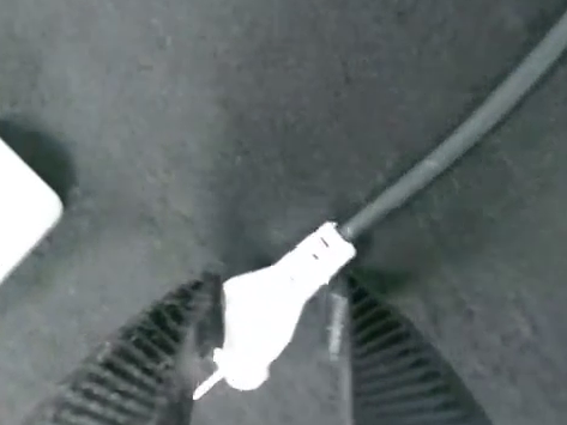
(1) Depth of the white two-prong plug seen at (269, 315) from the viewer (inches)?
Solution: It's 4.6 inches away.
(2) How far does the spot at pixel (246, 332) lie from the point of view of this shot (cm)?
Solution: Around 11.9 centimetres.
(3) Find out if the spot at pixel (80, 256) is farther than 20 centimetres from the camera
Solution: Nope.
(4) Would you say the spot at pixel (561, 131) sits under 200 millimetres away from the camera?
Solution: Yep.
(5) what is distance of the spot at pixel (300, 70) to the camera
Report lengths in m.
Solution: It's roughly 0.104 metres from the lens.
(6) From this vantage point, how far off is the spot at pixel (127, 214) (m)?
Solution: It's roughly 0.119 metres from the lens.
